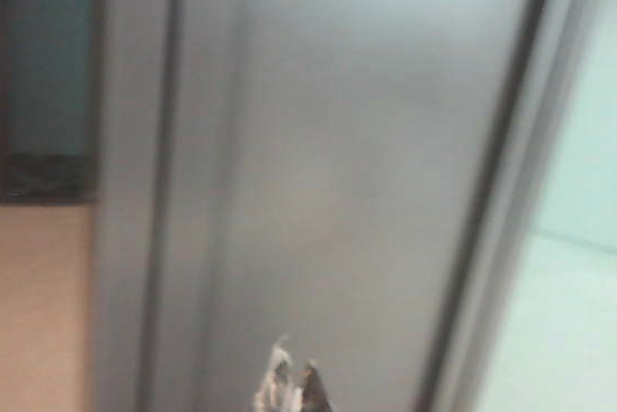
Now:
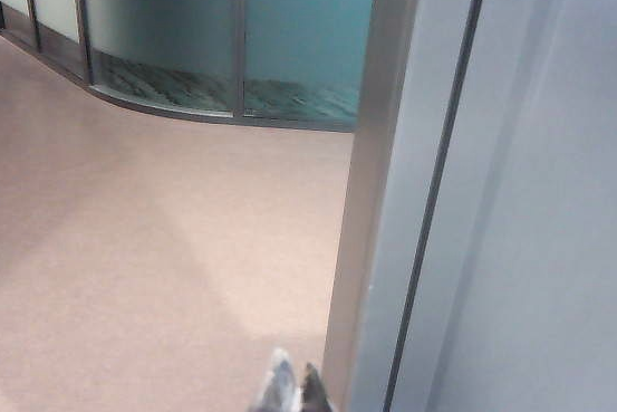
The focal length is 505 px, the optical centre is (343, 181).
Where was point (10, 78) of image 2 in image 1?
out of view
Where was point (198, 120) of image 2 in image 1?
out of view
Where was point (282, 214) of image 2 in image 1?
[57, 310]
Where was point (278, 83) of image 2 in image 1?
[51, 156]
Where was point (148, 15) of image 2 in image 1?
out of view
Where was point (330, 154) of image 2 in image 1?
hidden
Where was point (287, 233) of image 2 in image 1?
[62, 332]
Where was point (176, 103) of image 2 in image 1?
out of view
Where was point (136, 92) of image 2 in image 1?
out of view
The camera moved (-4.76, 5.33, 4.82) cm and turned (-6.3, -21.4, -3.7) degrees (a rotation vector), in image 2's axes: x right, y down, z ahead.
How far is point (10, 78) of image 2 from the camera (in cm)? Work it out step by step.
In image 1: out of view, so can't triangulate
Estimated depth ≈ 267.0 cm
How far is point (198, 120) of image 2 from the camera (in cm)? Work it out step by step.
In image 1: out of view, so can't triangulate
Estimated depth ≈ 250.4 cm
